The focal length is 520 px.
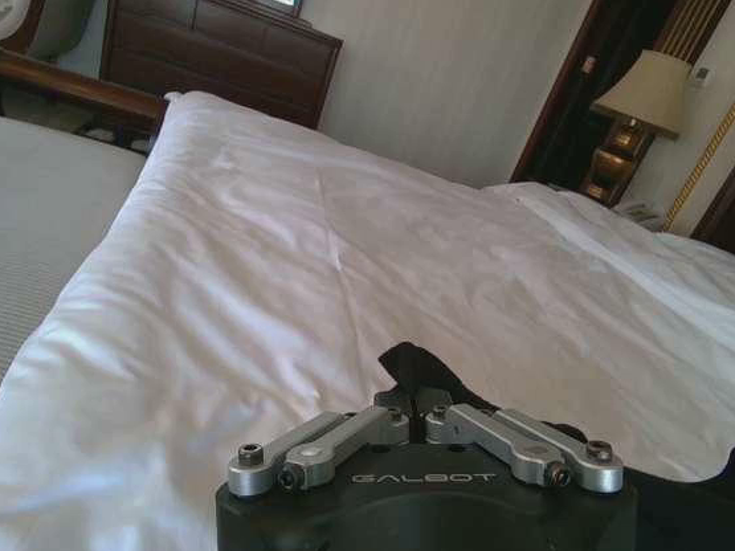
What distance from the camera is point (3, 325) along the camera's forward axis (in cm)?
68.5

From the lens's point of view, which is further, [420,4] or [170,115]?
[420,4]

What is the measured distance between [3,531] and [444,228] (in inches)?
37.01

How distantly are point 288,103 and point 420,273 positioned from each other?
2392 millimetres

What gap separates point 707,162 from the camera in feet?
7.584

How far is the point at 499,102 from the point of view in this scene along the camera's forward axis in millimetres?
3666

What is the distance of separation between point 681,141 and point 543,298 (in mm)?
2092

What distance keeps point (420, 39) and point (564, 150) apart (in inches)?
50.06

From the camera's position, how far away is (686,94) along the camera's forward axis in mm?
2514

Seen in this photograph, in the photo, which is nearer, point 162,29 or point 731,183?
point 731,183

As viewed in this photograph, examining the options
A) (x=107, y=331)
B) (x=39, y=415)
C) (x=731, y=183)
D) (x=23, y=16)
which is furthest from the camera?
(x=23, y=16)

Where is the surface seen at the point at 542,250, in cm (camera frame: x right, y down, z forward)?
(40.2, -5.6, 119.0)

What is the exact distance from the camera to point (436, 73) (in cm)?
349.9

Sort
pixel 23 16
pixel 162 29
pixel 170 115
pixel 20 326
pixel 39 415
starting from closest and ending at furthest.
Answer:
1. pixel 39 415
2. pixel 20 326
3. pixel 170 115
4. pixel 23 16
5. pixel 162 29

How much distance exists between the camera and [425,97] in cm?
355.9

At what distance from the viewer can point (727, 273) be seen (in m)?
1.647

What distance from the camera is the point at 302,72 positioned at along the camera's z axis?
2.909 m

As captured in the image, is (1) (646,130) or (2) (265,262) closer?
(2) (265,262)

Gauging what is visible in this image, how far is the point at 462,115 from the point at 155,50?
2000 mm

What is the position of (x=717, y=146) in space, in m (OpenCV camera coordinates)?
(1.566, -0.579, 2.286)

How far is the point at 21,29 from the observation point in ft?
7.803

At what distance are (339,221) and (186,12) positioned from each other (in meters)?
2.342

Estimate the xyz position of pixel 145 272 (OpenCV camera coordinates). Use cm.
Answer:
(-24.7, -0.4, 58.3)
